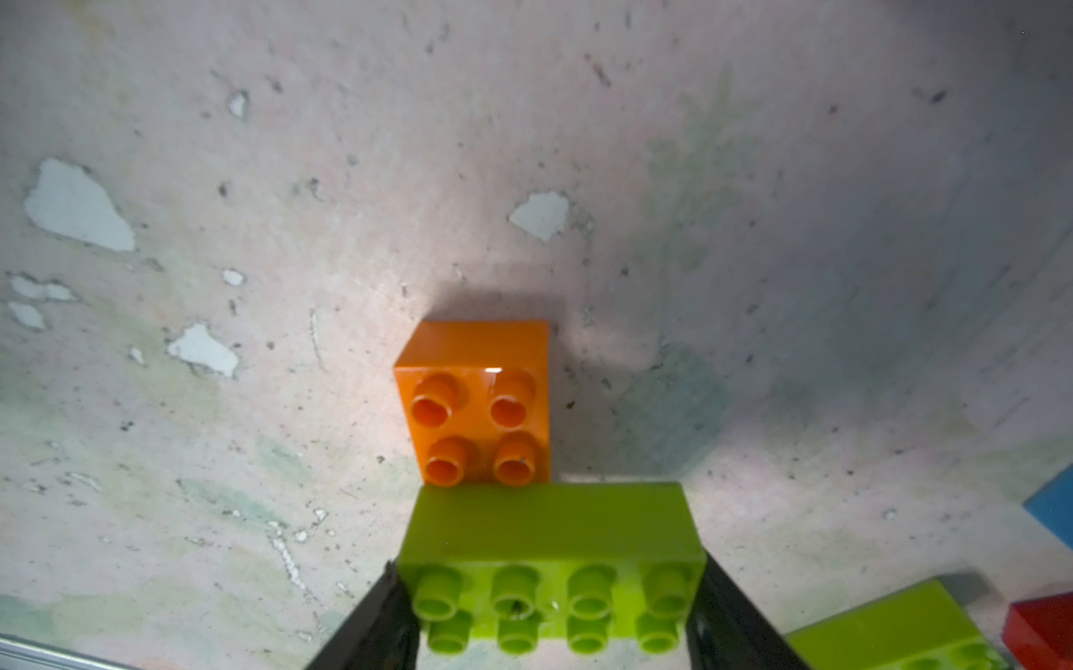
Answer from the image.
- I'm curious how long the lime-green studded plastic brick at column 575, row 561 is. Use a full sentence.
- At its longest, the lime-green studded plastic brick at column 575, row 561 measures roughly 60 mm.
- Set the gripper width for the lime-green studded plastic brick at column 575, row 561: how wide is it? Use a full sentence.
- In reality, the lime-green studded plastic brick at column 575, row 561 is 33 mm wide.
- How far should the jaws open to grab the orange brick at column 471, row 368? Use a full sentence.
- The estimated width of the orange brick at column 471, row 368 is 29 mm.
